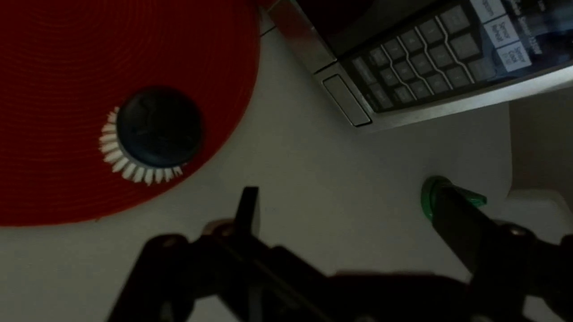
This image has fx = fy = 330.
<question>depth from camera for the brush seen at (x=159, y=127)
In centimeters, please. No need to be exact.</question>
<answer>about 21 centimeters</answer>
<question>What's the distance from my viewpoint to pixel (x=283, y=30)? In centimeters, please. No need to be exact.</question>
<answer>about 34 centimeters</answer>
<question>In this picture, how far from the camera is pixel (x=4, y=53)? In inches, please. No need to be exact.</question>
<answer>about 9 inches</answer>
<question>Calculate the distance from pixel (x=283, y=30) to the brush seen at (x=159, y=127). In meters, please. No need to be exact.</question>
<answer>about 0.18 meters</answer>
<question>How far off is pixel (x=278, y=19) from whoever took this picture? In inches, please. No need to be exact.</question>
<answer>about 13 inches</answer>
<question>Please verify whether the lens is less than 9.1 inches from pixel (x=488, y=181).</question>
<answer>no</answer>
